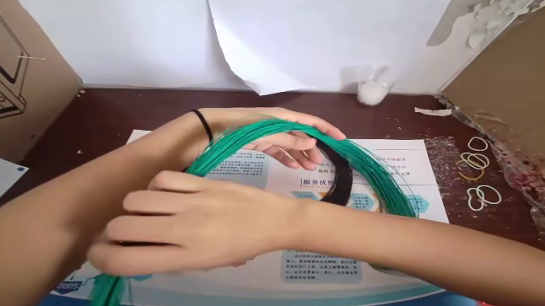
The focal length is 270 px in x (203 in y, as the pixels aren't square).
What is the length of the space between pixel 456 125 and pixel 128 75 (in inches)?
20.74

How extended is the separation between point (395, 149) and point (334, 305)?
10.42 inches

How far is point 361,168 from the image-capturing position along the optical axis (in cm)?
32.9

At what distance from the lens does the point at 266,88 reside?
41.6 cm

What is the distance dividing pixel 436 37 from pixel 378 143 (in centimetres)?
21.3

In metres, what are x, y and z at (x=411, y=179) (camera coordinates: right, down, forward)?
(0.185, 0.047, 0.335)

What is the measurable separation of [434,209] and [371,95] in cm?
25.1

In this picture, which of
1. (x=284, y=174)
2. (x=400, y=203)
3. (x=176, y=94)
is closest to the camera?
(x=400, y=203)

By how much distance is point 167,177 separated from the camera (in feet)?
0.616

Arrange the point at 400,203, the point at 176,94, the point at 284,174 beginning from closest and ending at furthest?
the point at 400,203
the point at 284,174
the point at 176,94

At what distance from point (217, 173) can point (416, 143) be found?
28.6cm

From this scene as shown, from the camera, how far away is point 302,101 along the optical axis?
46.8 cm

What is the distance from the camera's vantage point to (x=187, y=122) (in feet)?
0.859

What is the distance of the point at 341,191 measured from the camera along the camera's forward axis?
32.6cm

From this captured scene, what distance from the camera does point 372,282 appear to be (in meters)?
0.252

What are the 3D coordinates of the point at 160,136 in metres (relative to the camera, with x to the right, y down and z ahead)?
(-0.092, -0.018, 0.247)

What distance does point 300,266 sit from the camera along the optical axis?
0.895 ft

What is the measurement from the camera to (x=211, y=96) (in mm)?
497

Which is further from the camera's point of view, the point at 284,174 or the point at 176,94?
the point at 176,94

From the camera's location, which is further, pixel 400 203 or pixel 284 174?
pixel 284 174

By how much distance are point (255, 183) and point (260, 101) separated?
8.70 inches

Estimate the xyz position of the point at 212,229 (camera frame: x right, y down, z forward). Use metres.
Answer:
(-0.035, 0.060, 0.165)
